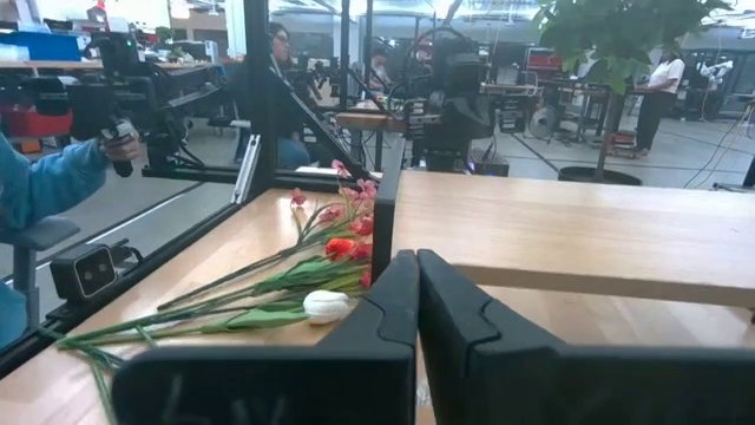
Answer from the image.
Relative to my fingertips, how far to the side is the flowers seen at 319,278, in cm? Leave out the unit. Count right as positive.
-7.6

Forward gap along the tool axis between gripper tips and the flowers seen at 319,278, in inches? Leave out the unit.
11.3

